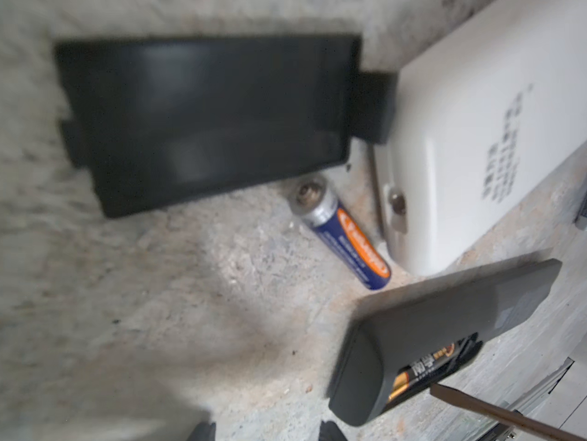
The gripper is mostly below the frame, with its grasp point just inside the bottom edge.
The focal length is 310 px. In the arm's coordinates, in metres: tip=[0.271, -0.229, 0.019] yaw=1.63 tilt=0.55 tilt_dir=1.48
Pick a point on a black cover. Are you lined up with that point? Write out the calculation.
Black cover: pixel (206, 114)
Where the gripper would land: (248, 408)
Gap right in the image ≈ -0.007 m
Gap up in the image ≈ 0.085 m
Image right, in the arm's axes = (cos(yaw), sin(yaw)) = (cos(1.63), sin(1.63)) = (-0.059, 0.998)
Image up, in the arm's axes = (-sin(yaw), cos(yaw)) = (-0.998, -0.059)
Move = gap right · image right + gap up · image up = -0.007 · (-0.059, 0.998) + 0.085 · (-0.998, -0.059) = (-0.084, -0.012) m
Target = tip + move = (0.271, -0.229) + (-0.084, -0.012) = (0.187, -0.241) m
Distance to move = √((-0.084)² + (-0.012)²) = 0.085 m
Lined up (within 0.02 m)? 0.085 ≥ 0.02, so no
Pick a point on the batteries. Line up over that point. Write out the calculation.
Batteries: pixel (428, 366)
Where the gripper would land: (248, 408)
Gap right in the image ≈ 0.071 m
Gap up in the image ≈ -0.004 m
Image right, in the arm's axes = (cos(yaw), sin(yaw)) = (cos(1.63), sin(1.63)) = (-0.059, 0.998)
Image up, in the arm's axes = (-sin(yaw), cos(yaw)) = (-0.998, -0.059)
Move = gap right · image right + gap up · image up = 0.071 · (-0.059, 0.998) + (-0.004) · (-0.998, -0.059) = (0.000, 0.071) m
Target = tip + move = (0.271, -0.229) + (0.000, 0.071) = (0.271, -0.158) m
Distance to move = √(0.000² + 0.071²) = 0.071 m
Lined up already (within 0.02 m)? 0.071 ≥ 0.02, so no
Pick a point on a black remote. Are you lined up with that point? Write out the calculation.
Black remote: pixel (464, 311)
Where the gripper would land: (248, 408)
Gap right in the image ≈ 0.096 m
Gap up in the image ≈ 0.007 m
Image right, in the arm's axes = (cos(yaw), sin(yaw)) = (cos(1.63), sin(1.63)) = (-0.059, 0.998)
Image up, in the arm's axes = (-sin(yaw), cos(yaw)) = (-0.998, -0.059)
Move = gap right · image right + gap up · image up = 0.096 · (-0.059, 0.998) + 0.007 · (-0.998, -0.059) = (-0.013, 0.095) m
Target = tip + move = (0.271, -0.229) + (-0.013, 0.095) = (0.258, -0.134) m
Distance to move = √((-0.013)² + 0.095²) = 0.096 m
Lined up (within 0.02 m)? 0.096 ≥ 0.02, so no
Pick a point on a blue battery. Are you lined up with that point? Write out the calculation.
Blue battery: pixel (340, 239)
Where the gripper would land: (248, 408)
Gap right in the image ≈ 0.021 m
Gap up in the image ≈ 0.058 m
Image right, in the arm's axes = (cos(yaw), sin(yaw)) = (cos(1.63), sin(1.63)) = (-0.059, 0.998)
Image up, in the arm's axes = (-sin(yaw), cos(yaw)) = (-0.998, -0.059)
Move = gap right · image right + gap up · image up = 0.021 · (-0.059, 0.998) + 0.058 · (-0.998, -0.059) = (-0.059, 0.018) m
Target = tip + move = (0.271, -0.229) + (-0.059, 0.018) = (0.212, -0.211) m
Distance to move = √((-0.059)² + 0.018²) = 0.062 m
Lined up (within 0.02 m)? 0.062 ≥ 0.02, so no
